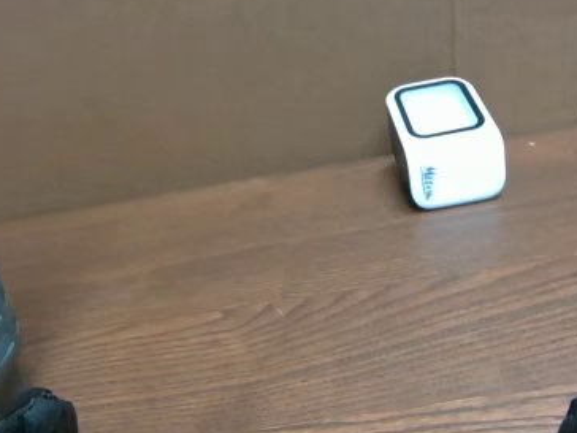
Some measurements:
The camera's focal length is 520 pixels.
Input: Compute the norm of the vector from the spot at pixel (27, 26) to the spot at pixel (438, 413). Use centimetres. A rough figure will do.
Output: They're about 56 cm apart.
Input: Tell me how far into the scene the spot at pixel (27, 26) sits, measured from the camera. Use centimetres. A rough figure will do.
Output: 57 cm, roughly.
Input: The spot at pixel (183, 119) and the spot at pixel (438, 413): which of them is farther from the lens?
Output: The spot at pixel (183, 119) lies farther out.
Input: Depth reading at the spot at pixel (40, 402) in centimetres? A rough figure will do.
Output: 9 cm or so.
Input: Guess how far the spot at pixel (146, 310) is from the lens. Use centimetres. A rough figure will do.
Output: Close to 43 cm.
Input: Depth to the spot at pixel (347, 213), please. Use centimetres. A rough figure will do.
Output: Approximately 51 cm.
Input: Estimate how far from the lens the spot at pixel (484, 400) is. Use centimetres. A rough figure will do.
Output: Around 28 cm.
